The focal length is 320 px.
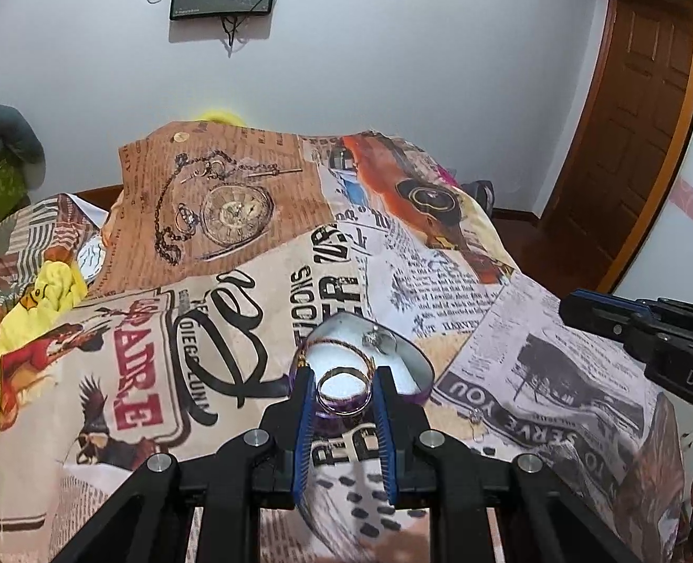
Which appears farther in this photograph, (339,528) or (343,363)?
(343,363)

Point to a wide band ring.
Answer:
(344, 407)

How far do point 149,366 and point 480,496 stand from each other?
0.800ft

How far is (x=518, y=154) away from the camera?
168.5 cm

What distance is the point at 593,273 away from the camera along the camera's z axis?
1552 mm

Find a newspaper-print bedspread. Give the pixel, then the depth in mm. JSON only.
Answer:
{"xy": [529, 357], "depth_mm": 275}

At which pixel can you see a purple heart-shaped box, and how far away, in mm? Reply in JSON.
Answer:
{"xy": [421, 373], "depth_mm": 219}

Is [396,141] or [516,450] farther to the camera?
[396,141]

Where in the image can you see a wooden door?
(639, 115)

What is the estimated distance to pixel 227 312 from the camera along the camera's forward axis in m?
0.291

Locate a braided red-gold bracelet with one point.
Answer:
(340, 346)

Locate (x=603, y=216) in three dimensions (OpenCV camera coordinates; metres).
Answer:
(1.535, -0.408, 1.451)

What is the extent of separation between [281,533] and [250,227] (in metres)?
0.453

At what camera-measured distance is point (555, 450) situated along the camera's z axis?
17.7 cm

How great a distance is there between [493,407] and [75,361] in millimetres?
355

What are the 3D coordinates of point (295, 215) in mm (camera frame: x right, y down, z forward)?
(-79, -104, 495)

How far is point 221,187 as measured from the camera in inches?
20.75

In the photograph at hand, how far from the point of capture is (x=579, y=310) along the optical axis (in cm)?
13.6

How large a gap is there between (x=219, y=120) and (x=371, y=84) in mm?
674

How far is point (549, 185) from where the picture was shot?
1848mm

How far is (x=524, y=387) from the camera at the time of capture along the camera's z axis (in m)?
0.246

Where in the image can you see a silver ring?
(379,339)

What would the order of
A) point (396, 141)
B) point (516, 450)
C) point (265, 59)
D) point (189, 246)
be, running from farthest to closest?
point (265, 59) > point (396, 141) > point (189, 246) > point (516, 450)
